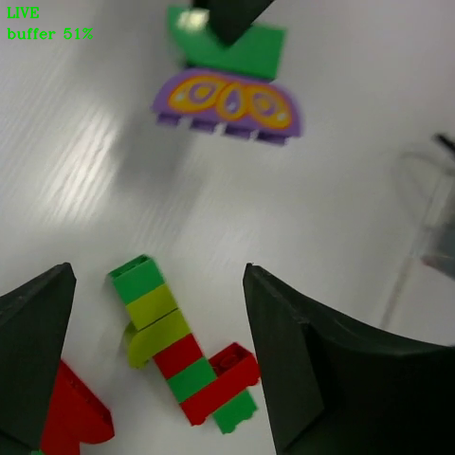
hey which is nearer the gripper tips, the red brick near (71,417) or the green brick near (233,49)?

The green brick.

